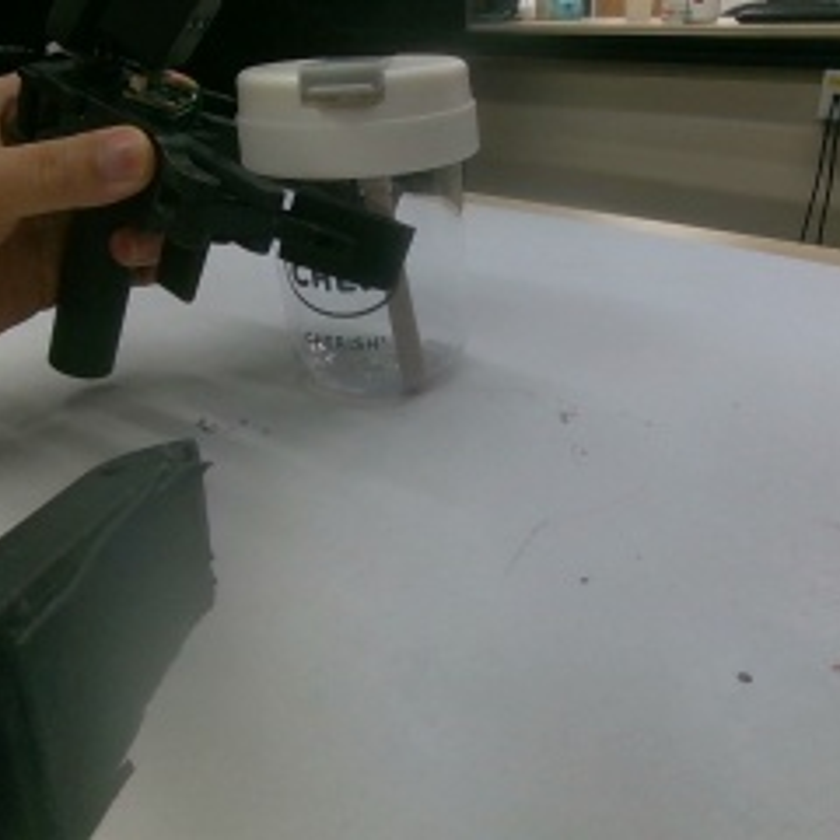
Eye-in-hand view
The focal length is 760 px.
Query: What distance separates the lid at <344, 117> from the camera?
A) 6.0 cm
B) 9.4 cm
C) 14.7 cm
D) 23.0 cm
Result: D) 23.0 cm
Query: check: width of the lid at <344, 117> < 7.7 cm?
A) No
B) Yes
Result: B) Yes
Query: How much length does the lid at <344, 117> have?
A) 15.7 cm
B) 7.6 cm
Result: B) 7.6 cm
